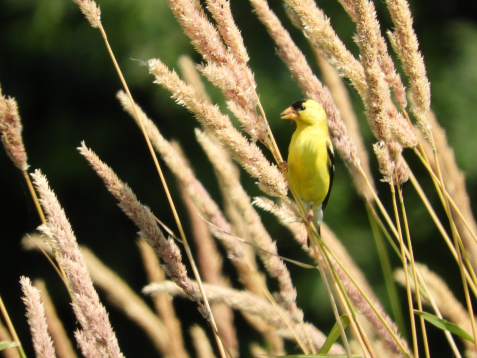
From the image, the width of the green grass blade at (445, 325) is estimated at 0.7 centimetres.
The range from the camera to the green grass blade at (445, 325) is 56.5 centimetres.
